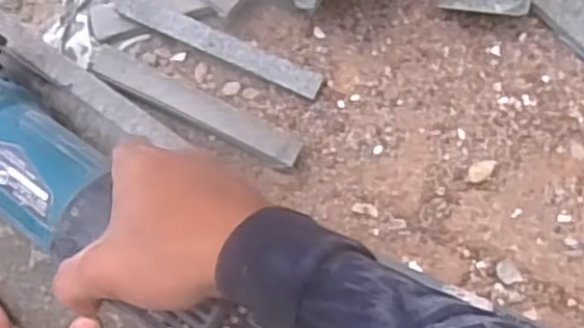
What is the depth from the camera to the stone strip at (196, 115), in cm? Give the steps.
Edges: (91, 56), (299, 157)
Real size across the line of sight ≈ 15.5 cm
Size in the image = √((299 - 91)² + (157 - 56)²) = 231 px
Focal length ≈ 750 px
Distance = focal length × real size / size in the image = 750 × 15.5 / 231 = 50.3 cm
